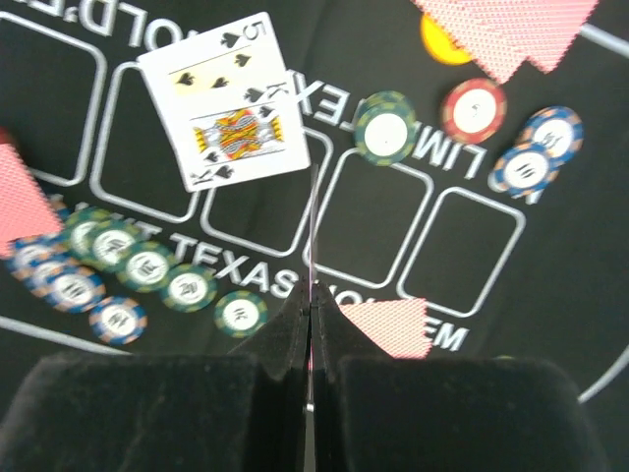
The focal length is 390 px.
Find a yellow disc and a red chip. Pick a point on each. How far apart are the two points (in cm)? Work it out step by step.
Yellow disc: pixel (437, 41), depth ≈ 24.9 cm
Red chip: pixel (472, 110), depth ≈ 24.9 cm
Offset in the image plane ≈ 5.0 cm
Depth offset = 24.9 - 24.9 = 0.0 cm
Distance = sqrt(offset in the image plane^2 + depth offset^2) = sqrt(5.0^2 + 0.0^2) = 5.0 cm
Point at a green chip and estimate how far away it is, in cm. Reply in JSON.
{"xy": [385, 132], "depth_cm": 25.1}
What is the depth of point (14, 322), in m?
0.299
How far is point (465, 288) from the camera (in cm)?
30.7
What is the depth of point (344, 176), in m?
0.275
